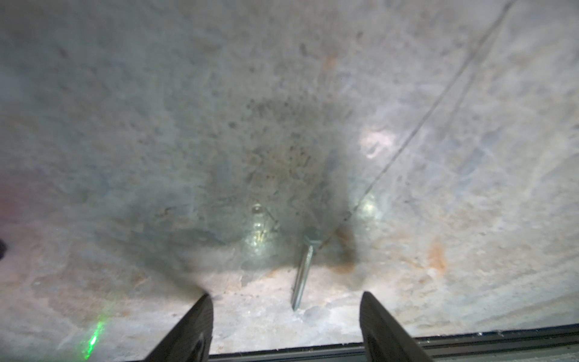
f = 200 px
Which of the spot at x=72, y=203 and the spot at x=226, y=260 is at the greater distance from the camera?
=> spot at x=226, y=260
Next: depth of the spot at x=260, y=331 minus depth of the spot at x=482, y=208. Report lengths in cm. Just the number.
=> 5.3
What is the distance between the camera and the spot at x=343, y=201 in cm? Just the number.
=> 6.5
I need the actual distance from the spot at x=456, y=172 to the spot at x=260, y=331, not the on-screen one. Report lengths in cm. Just the number.
=> 12.7
